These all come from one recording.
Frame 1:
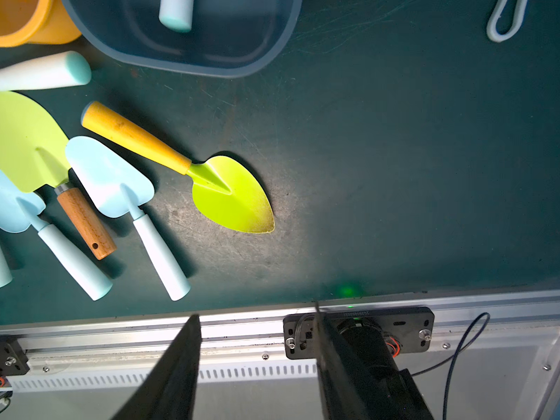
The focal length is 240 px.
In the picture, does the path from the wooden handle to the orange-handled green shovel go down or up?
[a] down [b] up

[a]

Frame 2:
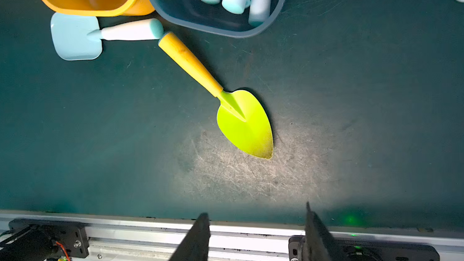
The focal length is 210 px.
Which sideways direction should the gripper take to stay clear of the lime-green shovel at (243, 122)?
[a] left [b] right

[b]

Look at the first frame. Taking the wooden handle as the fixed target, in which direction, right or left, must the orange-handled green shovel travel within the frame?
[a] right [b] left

[b]

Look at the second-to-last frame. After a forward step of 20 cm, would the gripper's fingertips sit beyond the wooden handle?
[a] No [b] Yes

[b]

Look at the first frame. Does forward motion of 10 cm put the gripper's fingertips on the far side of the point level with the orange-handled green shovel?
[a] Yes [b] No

[b]

